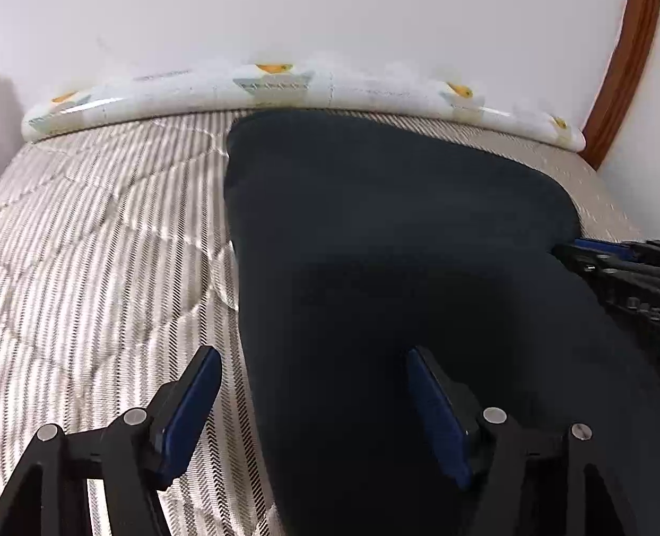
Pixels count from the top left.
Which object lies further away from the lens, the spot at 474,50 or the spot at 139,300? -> Of the spot at 474,50 and the spot at 139,300, the more distant from the viewpoint is the spot at 474,50.
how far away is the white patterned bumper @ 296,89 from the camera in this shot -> From where the picture was taken, the white patterned bumper @ 296,89 is about 13.3 inches away.
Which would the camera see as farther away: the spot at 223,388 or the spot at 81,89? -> Comparing the spot at 223,388 with the spot at 81,89, the object at greater depth is the spot at 81,89.
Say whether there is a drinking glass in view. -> No
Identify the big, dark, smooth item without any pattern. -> It is a piece of black fabric, possibly a folded garment.
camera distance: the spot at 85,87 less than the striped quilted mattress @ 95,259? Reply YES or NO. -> NO
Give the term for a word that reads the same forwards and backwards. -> A palindrome
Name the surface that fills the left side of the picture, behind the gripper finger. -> A striped quilted mattress
